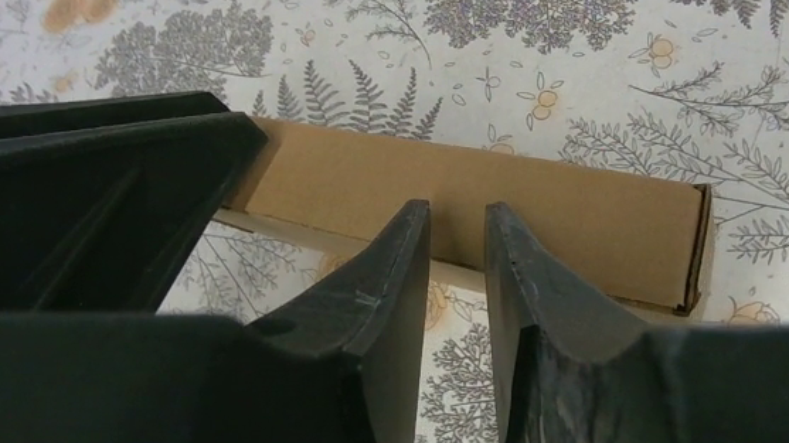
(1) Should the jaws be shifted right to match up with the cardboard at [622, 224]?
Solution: yes
